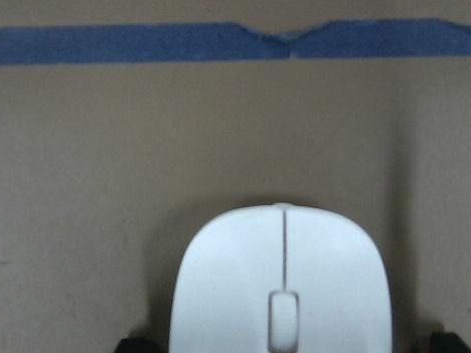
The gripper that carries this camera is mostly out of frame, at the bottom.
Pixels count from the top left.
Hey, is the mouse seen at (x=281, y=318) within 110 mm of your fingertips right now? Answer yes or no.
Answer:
yes
